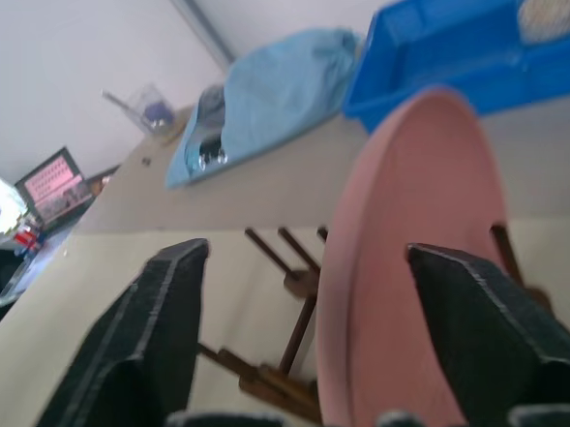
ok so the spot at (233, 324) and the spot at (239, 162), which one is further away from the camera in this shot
Farther: the spot at (239, 162)
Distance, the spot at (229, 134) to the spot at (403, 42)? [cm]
The distance is about 28.3 centimeters.
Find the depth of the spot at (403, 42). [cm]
Close to 54.2 centimeters.
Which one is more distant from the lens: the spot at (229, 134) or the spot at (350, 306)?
The spot at (229, 134).
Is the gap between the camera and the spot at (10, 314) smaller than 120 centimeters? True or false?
true
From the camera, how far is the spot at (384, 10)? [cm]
It's about 52.5 centimeters away.
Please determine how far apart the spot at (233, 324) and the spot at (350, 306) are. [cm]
approx 27.9 centimeters
